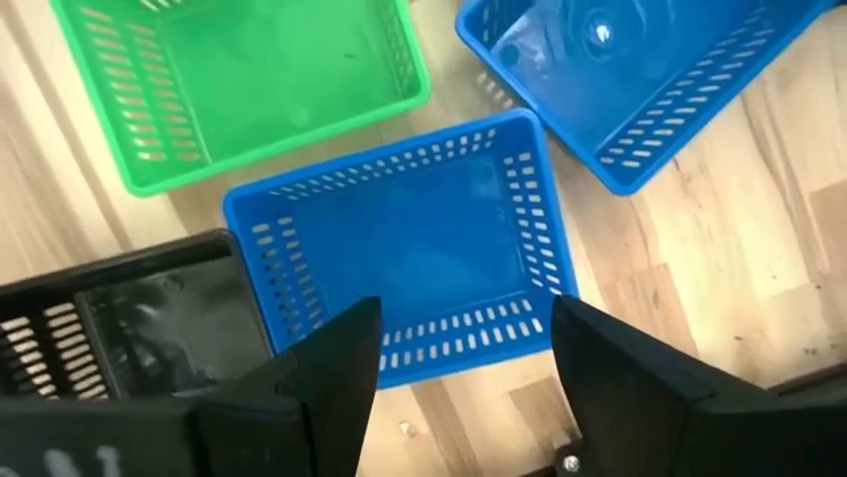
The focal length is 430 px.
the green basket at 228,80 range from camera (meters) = 0.252
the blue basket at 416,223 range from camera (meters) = 0.259
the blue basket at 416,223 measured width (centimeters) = 15.2
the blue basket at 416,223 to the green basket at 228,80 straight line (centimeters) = 13.9
